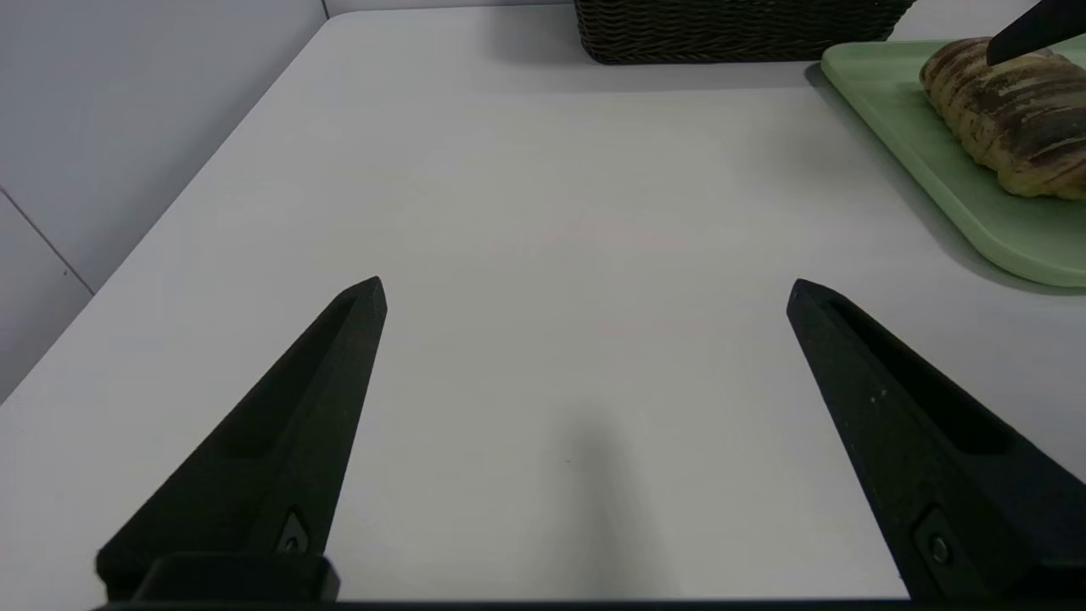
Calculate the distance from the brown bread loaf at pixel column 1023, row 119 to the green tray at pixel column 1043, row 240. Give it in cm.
roughly 6.8 cm
